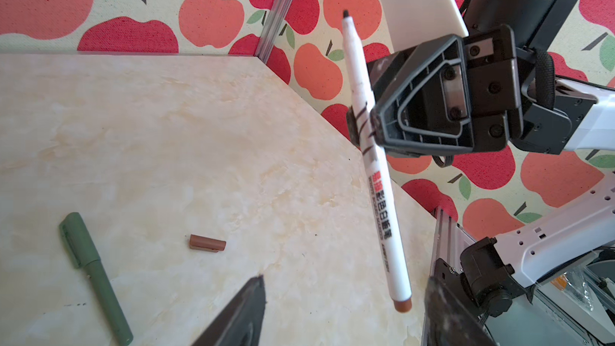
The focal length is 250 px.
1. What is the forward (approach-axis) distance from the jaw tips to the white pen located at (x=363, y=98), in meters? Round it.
0.04 meters.
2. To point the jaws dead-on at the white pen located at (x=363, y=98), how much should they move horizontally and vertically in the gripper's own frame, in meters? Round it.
Right by 0.01 meters and up by 0.06 meters.
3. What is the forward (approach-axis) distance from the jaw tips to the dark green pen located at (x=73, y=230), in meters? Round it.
0.12 meters.
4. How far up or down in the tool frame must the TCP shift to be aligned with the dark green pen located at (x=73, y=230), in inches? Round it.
Down by 4 inches.
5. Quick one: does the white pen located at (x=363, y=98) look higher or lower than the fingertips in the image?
Higher.
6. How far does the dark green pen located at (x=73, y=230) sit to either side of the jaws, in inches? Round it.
Left by 11 inches.
